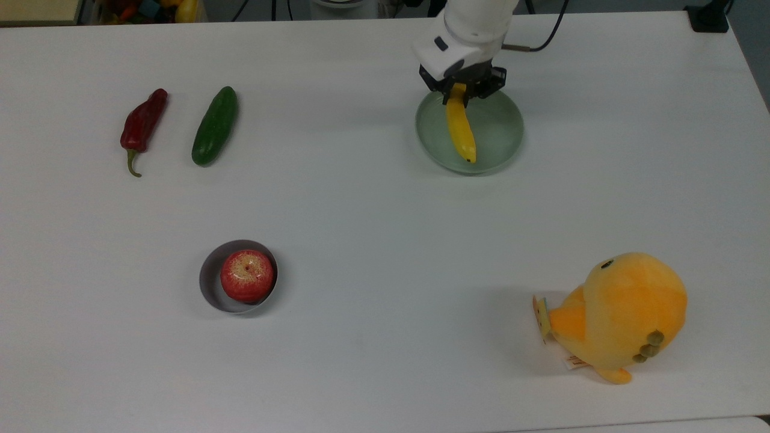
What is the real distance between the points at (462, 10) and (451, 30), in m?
0.051
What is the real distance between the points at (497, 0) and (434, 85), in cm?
25.6
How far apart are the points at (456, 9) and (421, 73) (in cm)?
17.9
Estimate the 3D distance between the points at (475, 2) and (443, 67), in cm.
10.0
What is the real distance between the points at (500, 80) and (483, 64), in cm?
7.8
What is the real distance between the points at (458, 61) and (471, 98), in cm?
19.3
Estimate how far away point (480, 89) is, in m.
0.871
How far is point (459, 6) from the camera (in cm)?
65.0
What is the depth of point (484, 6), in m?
0.628
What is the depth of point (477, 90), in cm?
87.2
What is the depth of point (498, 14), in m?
0.645
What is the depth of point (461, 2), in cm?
64.1
